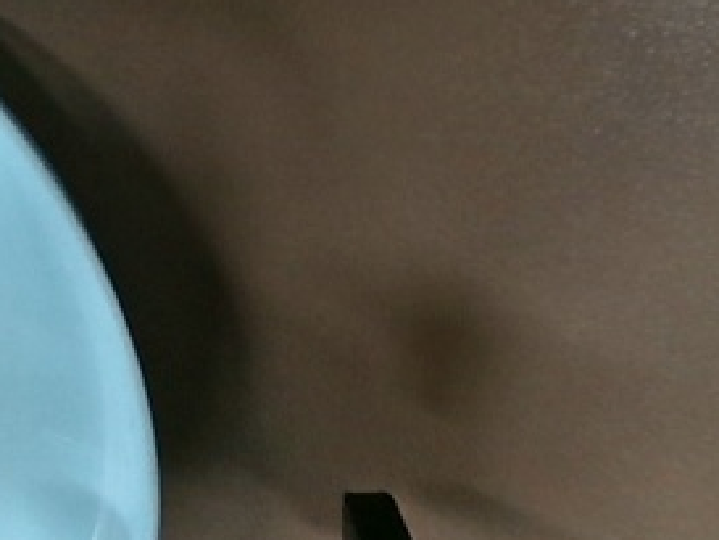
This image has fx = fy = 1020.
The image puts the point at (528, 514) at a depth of 17.0 cm.
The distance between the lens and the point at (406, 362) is 16.2 cm.
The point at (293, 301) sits 15.9 cm from the camera.
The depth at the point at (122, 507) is 16.6 cm.
